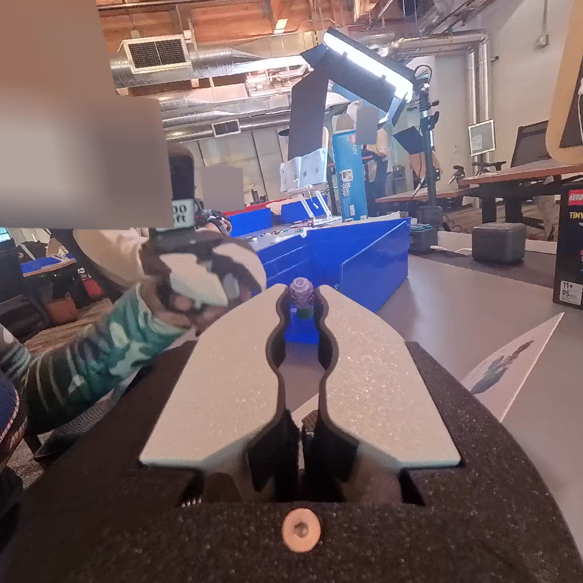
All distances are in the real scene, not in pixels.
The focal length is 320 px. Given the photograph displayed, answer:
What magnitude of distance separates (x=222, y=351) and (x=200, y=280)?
156mm

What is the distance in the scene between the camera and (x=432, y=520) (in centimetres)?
4.8

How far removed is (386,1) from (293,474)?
5.896 m

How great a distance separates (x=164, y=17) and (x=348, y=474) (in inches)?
219.83

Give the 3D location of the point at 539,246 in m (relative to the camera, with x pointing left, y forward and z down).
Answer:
(-0.456, 0.568, -0.080)

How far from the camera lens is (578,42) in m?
0.398

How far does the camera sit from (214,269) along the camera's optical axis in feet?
0.970

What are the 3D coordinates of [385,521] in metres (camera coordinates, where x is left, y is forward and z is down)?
(-0.015, 0.048, 0.037)

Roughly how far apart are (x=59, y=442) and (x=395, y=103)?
3.354 ft

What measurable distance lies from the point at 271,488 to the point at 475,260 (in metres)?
0.543

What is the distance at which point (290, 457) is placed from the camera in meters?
0.214

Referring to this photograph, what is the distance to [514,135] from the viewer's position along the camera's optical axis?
15.413ft

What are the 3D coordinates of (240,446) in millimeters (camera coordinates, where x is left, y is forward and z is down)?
(10, 65, 32)

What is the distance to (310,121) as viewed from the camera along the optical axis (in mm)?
1339

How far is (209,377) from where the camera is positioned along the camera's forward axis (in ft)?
0.271

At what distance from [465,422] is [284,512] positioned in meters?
0.045

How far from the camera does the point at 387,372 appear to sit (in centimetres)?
8.2

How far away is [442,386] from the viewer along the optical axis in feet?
0.257
